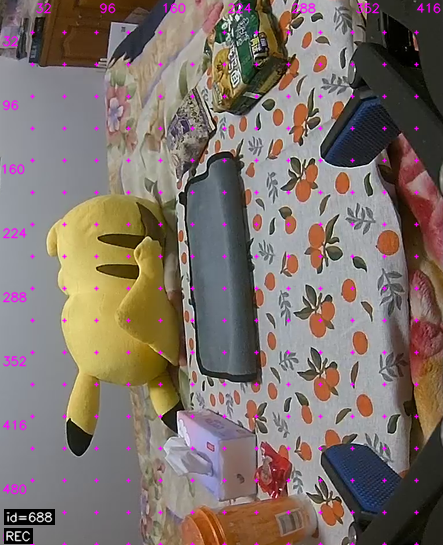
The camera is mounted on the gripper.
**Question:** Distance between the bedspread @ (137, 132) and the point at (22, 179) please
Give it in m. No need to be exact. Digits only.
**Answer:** 1.00

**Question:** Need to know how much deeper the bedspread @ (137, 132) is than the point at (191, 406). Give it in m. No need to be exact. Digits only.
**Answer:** 0.33

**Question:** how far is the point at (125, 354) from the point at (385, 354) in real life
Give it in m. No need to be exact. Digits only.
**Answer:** 0.56

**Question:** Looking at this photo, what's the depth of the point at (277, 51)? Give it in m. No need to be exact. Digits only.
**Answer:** 0.46

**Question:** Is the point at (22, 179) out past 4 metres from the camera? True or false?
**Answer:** False.

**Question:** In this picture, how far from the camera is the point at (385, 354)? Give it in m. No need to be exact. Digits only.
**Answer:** 0.34

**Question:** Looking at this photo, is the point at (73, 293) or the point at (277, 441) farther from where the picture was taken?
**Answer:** point at (73, 293)

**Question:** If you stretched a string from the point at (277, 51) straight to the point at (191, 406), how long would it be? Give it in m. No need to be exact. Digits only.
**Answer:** 0.59

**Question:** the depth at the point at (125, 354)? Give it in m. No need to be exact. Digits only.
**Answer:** 0.79

